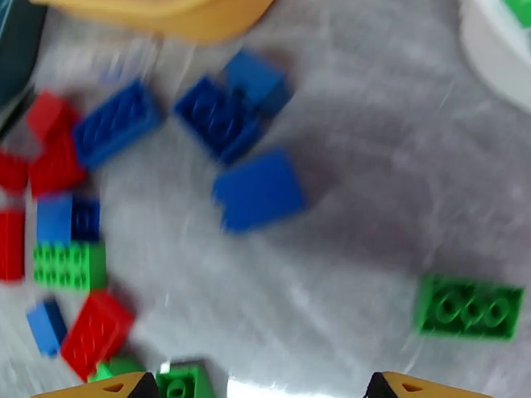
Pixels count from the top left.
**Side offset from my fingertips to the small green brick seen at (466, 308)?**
11 centimetres to the right.

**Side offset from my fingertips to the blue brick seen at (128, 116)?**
9 centimetres to the left.

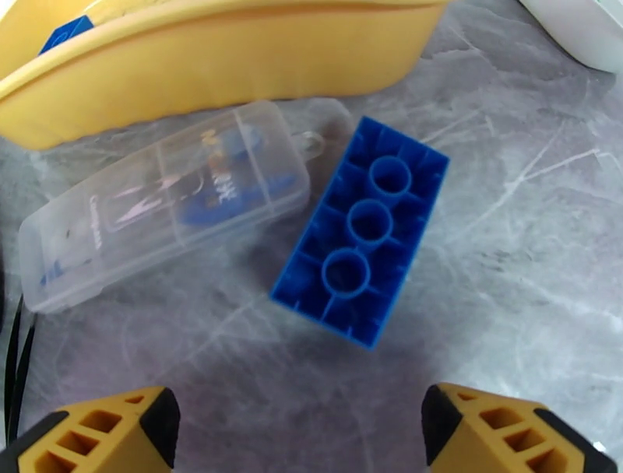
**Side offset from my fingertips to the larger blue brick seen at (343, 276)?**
1 centimetre to the right.

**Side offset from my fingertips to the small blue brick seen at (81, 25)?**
13 centimetres to the left.

